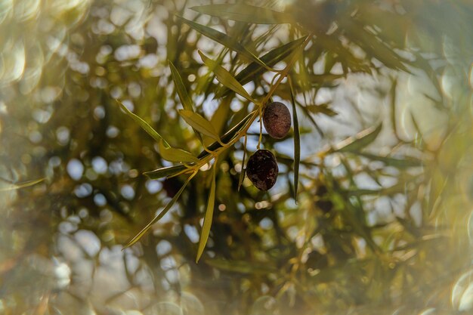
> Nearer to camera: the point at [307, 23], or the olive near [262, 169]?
The olive near [262, 169], I think.
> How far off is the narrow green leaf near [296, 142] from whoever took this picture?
33 cm or so.
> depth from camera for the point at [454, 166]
Looks like 41 cm.
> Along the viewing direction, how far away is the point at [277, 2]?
About 40 cm from the camera.
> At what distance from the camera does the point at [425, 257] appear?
It's about 42 cm away.
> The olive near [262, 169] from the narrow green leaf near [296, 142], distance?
approx 3 cm
